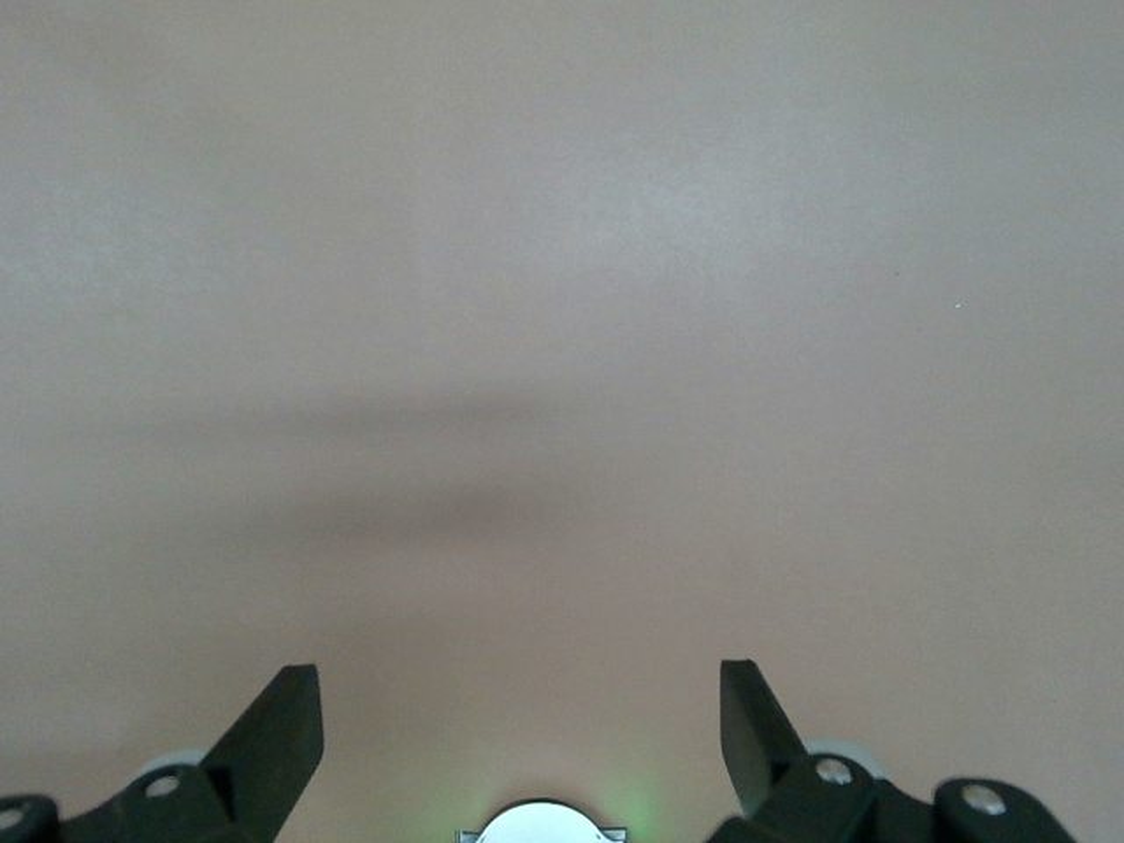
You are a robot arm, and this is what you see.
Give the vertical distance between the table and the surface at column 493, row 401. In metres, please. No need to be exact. about 0.00 meters
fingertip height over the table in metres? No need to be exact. about 0.50 meters
